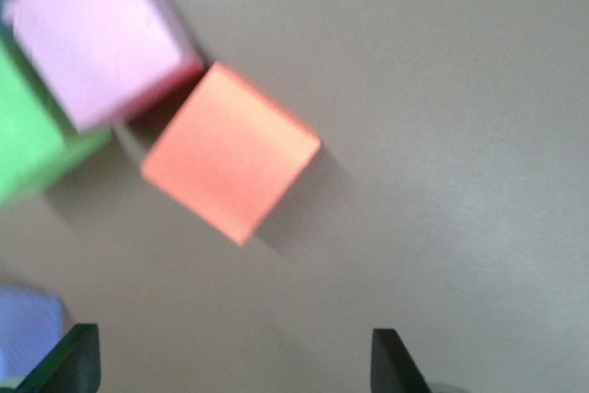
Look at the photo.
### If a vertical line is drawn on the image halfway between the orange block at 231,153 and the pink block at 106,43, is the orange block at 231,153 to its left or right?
right

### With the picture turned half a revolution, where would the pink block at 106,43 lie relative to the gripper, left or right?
right

